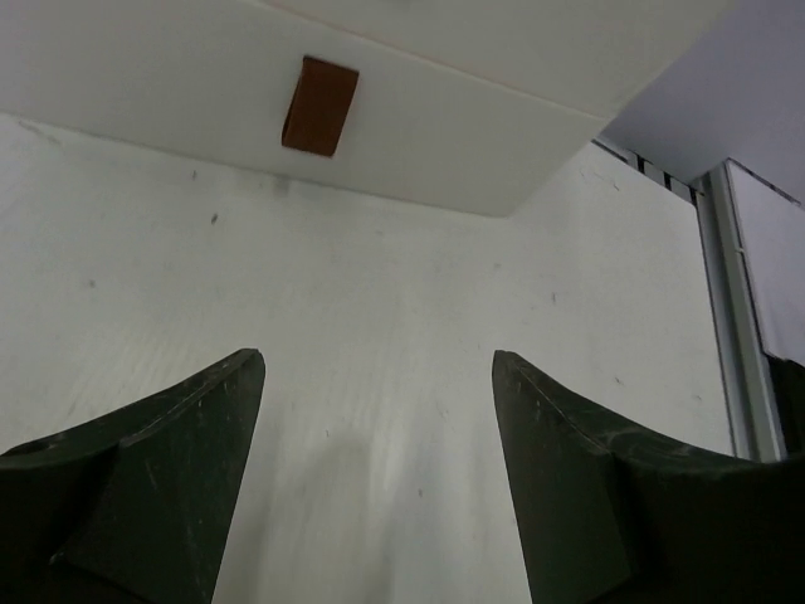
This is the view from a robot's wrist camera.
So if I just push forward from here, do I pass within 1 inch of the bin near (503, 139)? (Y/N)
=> N.
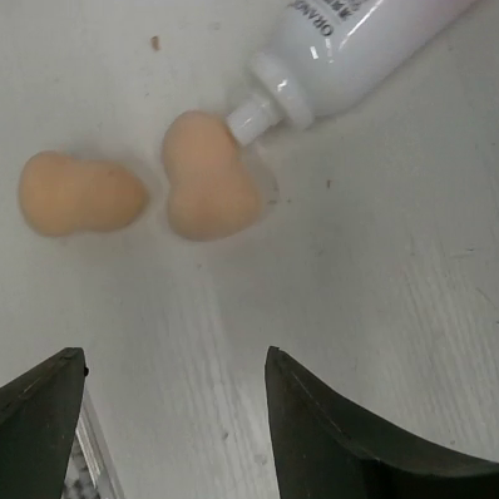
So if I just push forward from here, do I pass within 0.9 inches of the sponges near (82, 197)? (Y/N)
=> N.
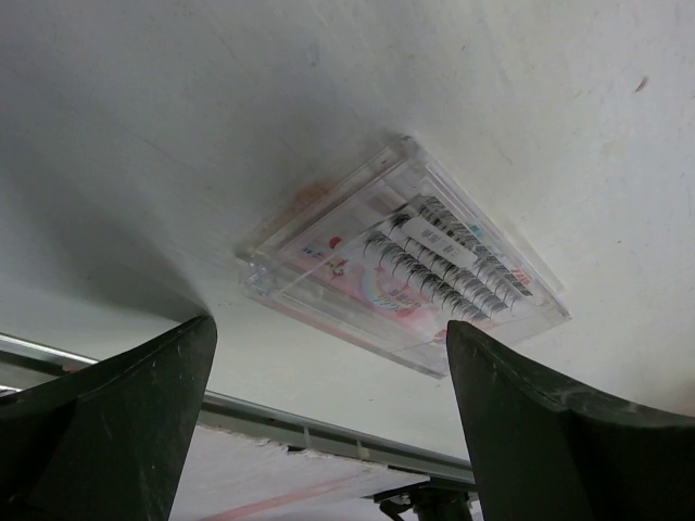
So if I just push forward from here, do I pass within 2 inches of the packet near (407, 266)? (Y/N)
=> Y.
